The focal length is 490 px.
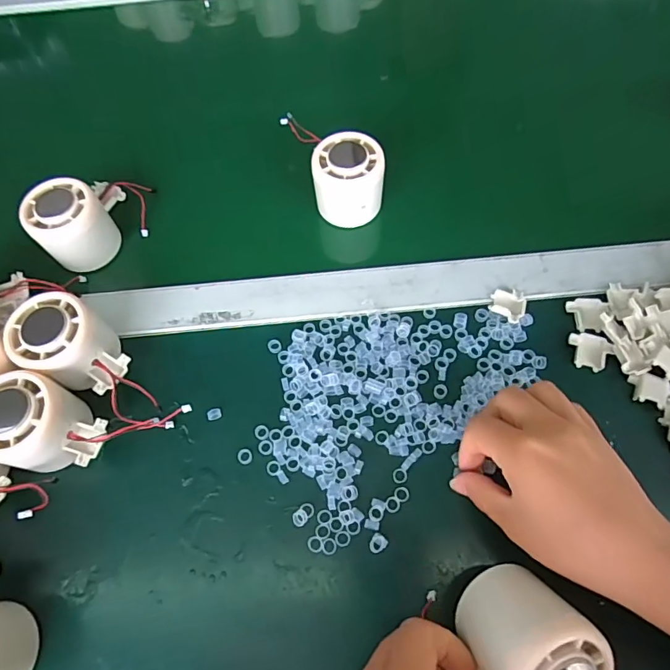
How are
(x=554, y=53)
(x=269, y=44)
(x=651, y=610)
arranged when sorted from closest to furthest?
(x=651, y=610), (x=269, y=44), (x=554, y=53)

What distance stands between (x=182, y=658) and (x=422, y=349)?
9.65 inches

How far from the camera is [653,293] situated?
36.4 cm

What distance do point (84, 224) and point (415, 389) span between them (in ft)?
0.911

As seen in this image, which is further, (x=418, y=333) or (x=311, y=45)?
(x=311, y=45)

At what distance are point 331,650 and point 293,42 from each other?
0.721 metres

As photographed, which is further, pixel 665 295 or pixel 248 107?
pixel 248 107

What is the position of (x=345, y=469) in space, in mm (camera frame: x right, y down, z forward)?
(7, 88, 321)

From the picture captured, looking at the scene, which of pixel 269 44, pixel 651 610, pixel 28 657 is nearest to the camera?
pixel 651 610

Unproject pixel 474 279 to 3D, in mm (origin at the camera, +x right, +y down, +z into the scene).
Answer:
(109, -44, 381)

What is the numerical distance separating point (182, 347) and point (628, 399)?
1.058 ft

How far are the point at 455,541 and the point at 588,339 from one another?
17.1 centimetres

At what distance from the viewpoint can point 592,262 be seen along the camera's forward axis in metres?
0.381

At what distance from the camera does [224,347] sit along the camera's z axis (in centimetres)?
36.7

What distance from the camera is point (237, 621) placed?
0.953ft

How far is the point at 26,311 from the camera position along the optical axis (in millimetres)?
324

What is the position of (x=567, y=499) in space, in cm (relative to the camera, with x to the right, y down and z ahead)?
(11.4, 8.1, 24.0)

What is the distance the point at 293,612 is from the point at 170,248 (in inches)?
21.50

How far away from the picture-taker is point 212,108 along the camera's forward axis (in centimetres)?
68.2

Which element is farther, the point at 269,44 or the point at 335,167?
the point at 269,44

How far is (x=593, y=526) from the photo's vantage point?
23.3 centimetres

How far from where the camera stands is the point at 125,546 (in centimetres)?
31.3

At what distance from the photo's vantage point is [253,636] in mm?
287
